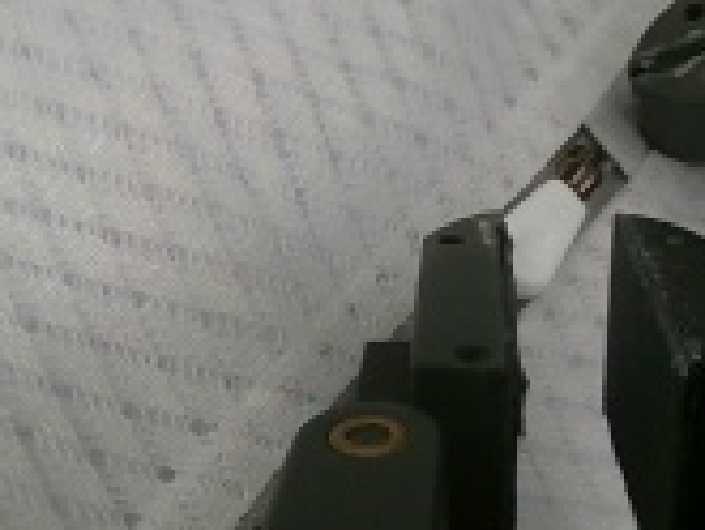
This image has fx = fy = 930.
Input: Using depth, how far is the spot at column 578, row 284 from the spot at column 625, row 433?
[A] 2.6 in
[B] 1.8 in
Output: B
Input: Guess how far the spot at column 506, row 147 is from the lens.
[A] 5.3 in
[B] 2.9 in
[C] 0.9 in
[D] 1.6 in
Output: A
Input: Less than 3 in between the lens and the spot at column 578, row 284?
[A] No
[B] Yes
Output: A
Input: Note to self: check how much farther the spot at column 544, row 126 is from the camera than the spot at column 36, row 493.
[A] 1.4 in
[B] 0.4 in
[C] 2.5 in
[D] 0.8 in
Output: A
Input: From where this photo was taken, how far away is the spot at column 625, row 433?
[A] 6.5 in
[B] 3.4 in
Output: B
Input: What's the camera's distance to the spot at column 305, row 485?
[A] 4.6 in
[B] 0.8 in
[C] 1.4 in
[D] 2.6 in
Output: D
